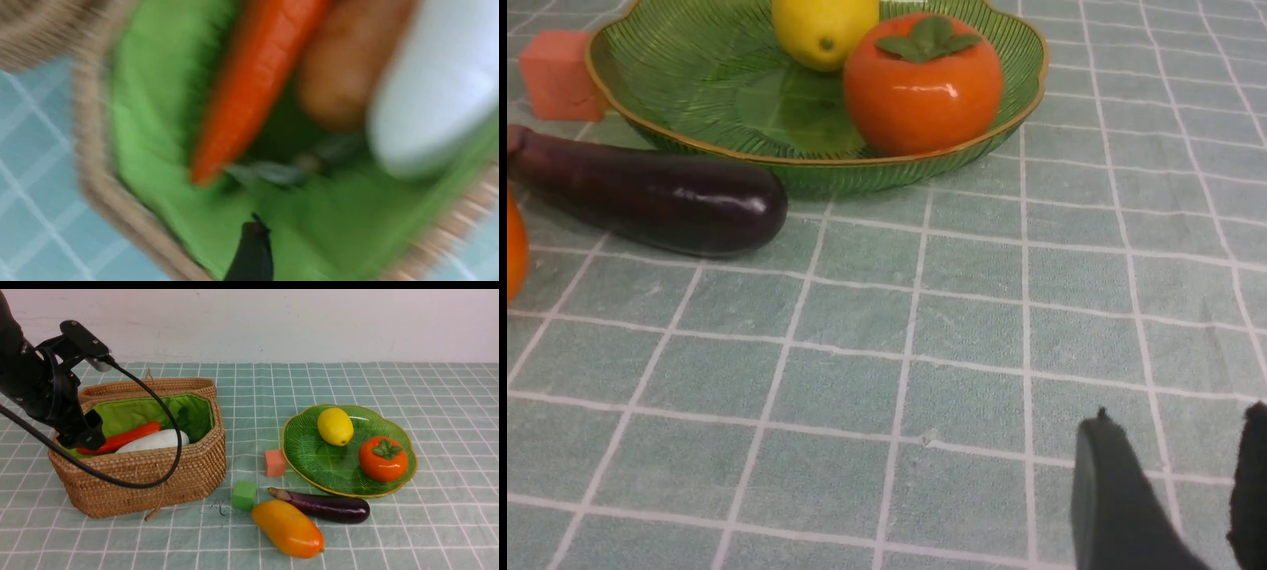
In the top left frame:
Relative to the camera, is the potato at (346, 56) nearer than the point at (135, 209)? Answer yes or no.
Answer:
No
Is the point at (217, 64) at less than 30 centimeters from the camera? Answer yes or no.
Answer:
Yes
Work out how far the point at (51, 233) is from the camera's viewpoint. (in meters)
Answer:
0.314 meters
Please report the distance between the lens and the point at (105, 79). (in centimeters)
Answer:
18.5 centimeters
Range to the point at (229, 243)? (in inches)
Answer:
7.1 inches
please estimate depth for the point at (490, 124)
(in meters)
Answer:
0.154 meters
